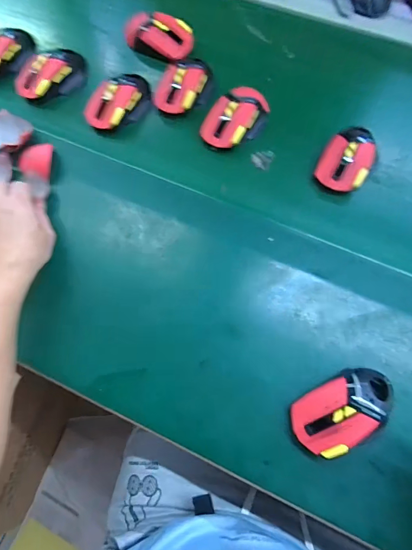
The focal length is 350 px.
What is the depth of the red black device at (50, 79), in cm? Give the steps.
Edge pixels: (14, 87), (86, 62)
Real span: about 12.1 cm
Span in pixels = sqrt((86 - 14)^2 + (87 - 62)^2) = 76 px
Depth = focal length * real span / span in pixels = 350 * 12.1 / 76 = 55.7 cm
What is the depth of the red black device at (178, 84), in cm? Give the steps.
Edge pixels: (156, 87), (209, 87)
Real span: about 8.2 cm
Span in pixels = 209 - 156 = 53 px
Depth = focal length * real span / span in pixels = 350 * 8.2 / 53 = 54.2 cm
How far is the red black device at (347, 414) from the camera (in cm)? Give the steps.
Edge pixels: (297, 441), (390, 383)
Real span: about 11.9 cm
Span in pixels = sqrt((390 - 297)^2 + (441 - 383)^2) = 110 px
Depth = focal length * real span / span in pixels = 350 * 11.9 / 110 = 37.9 cm
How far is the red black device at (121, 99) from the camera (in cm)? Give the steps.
Edge pixels: (86, 103), (150, 103)
Real span: about 9.8 cm
Span in pixels = 150 - 86 = 64 px
Depth = focal length * real span / span in pixels = 350 * 9.8 / 64 = 53.6 cm
